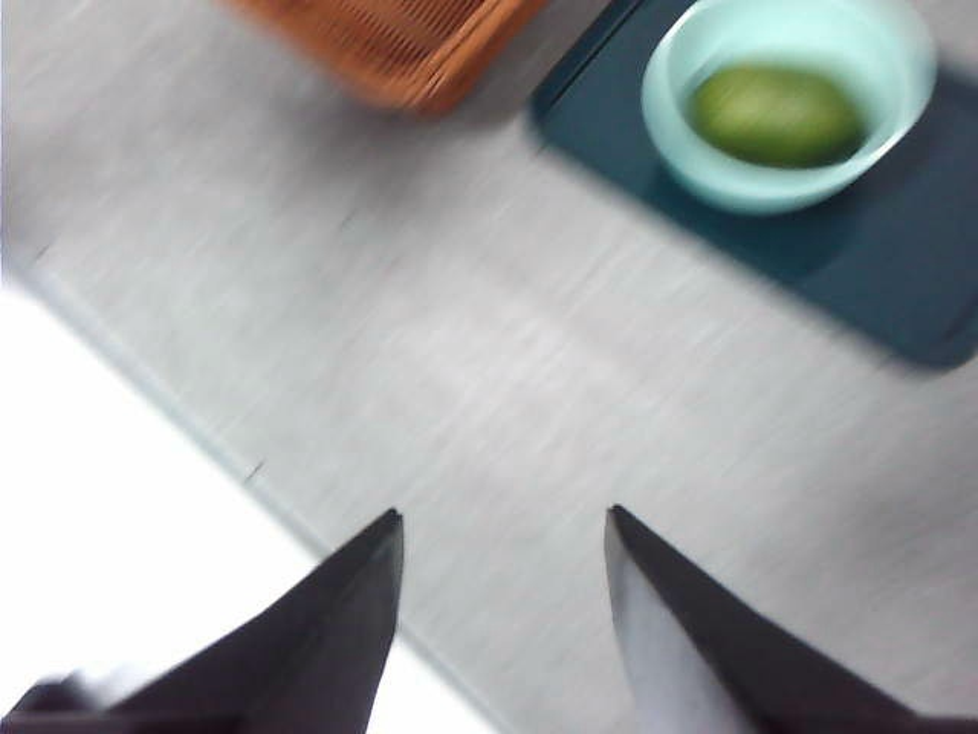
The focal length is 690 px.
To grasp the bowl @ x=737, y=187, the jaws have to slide right.
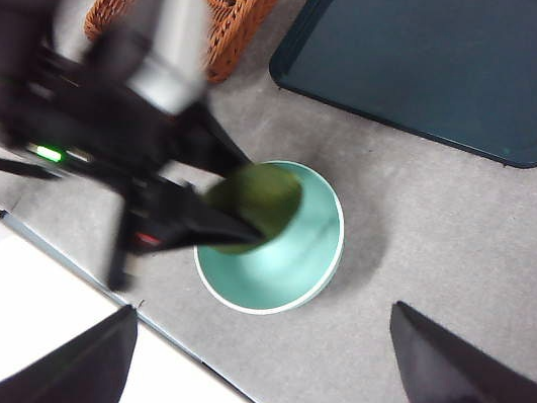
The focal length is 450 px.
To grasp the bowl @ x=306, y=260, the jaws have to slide right.
